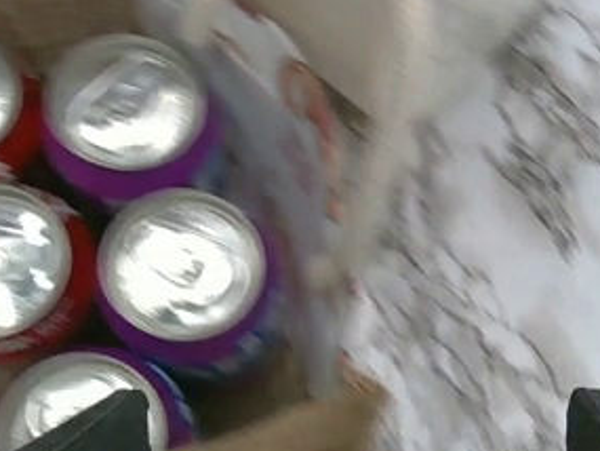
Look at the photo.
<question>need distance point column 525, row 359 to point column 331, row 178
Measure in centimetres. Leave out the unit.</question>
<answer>17.3</answer>
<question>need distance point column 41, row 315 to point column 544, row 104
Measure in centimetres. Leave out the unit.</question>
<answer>28.1</answer>
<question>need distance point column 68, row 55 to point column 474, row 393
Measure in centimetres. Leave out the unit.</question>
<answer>23.0</answer>
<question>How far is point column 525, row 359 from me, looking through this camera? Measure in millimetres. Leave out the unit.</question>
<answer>393</answer>
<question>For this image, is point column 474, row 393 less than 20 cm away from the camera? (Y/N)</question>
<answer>N</answer>
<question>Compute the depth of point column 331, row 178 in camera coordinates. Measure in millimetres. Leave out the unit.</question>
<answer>276</answer>
